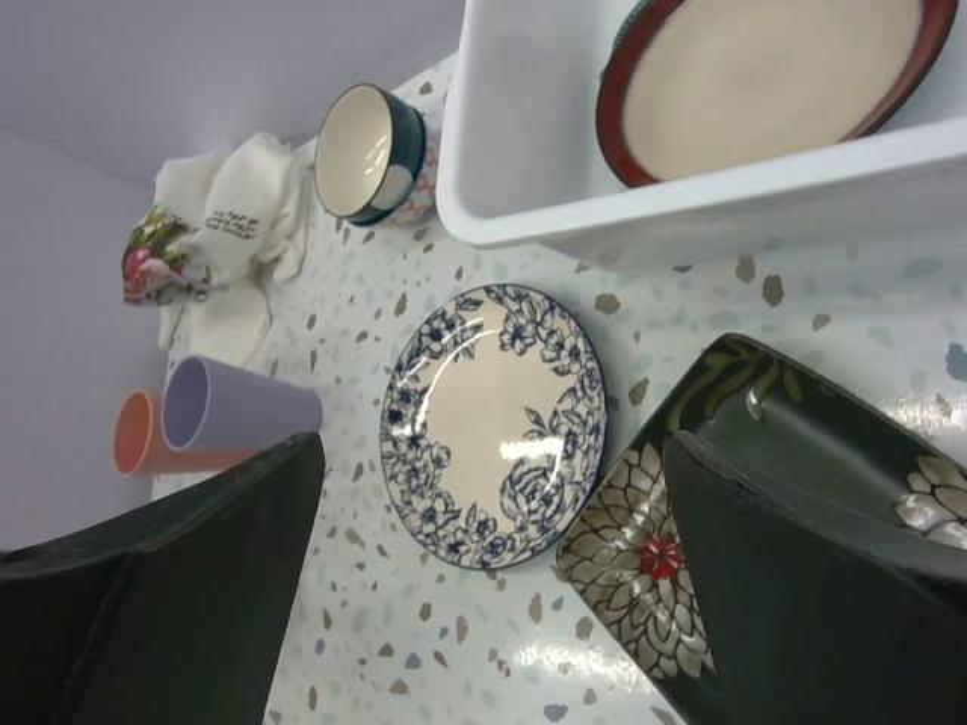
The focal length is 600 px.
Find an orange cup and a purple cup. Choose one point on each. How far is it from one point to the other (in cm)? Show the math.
Orange cup: pixel (142, 452), depth ≈ 56.1 cm
Purple cup: pixel (219, 407), depth ≈ 52.0 cm
Difference across the image ≈ 10.4 cm
Depth difference = 56.1 − 52.0 = 4.1 cm
Straight-line distance = √(difference across the image² + depth difference²) = √(10.4² + 4.1²) = 11.2 cm
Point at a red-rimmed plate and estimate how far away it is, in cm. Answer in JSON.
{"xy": [642, 26], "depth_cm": 41.5}
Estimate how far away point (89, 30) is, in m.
0.605
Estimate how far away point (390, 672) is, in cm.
49.2
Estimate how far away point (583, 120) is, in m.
0.437
